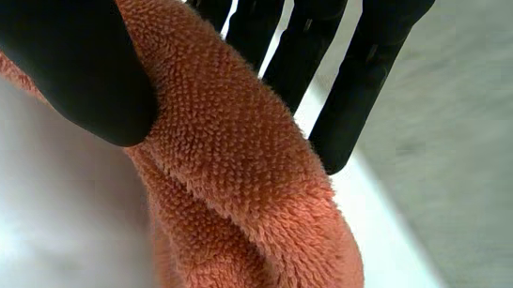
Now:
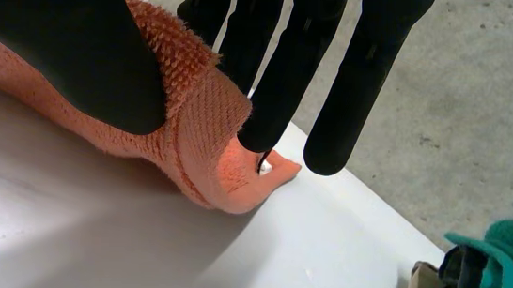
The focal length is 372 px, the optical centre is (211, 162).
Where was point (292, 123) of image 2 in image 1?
[381, 192]
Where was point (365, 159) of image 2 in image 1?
[450, 259]
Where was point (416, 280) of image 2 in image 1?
out of view
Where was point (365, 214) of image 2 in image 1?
out of view
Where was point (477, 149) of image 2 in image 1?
out of view
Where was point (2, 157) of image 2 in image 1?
[58, 235]
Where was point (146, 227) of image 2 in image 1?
out of view
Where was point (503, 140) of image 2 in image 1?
out of view
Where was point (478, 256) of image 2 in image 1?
out of view
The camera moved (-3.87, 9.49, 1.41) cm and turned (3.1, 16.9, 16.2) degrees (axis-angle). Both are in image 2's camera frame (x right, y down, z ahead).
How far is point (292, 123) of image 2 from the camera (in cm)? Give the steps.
Match in image 1: (381, 192)
Lens distortion: small
Corrected for the turn = (381, 192) rotated by (-3.1, -16.9, -16.2) degrees = (267, 179)
Shift in y = 179 - 123 = 56 px
Pixels from centre = 179 - 162 = 17 px
Depth = (focal length * move down - pixels from centre * move ahead) / shift = (372 * 9.49 - 17 * 1.41) / 56 = (3530.28 - 23.97) / 56 = 3506.31 / 56 = 62.6 cm
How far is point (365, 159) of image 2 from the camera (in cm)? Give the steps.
Match in image 1: (450, 259)
Lens distortion: small
Corrected for the turn = (450, 259) rotated by (-3.1, -16.9, -16.2) degrees = (336, 218)
Shift in y = 218 - 159 = 59 px
Pixels from centre = 218 - 162 = 56 px
Depth = (focal length * move down - pixels from centre * move ahead) / shift = (372 * 9.49 - 56 * 1.41) / 59 = (3530.28 - 78.96) / 59 = 3451.32 / 59 = 58.5 cm
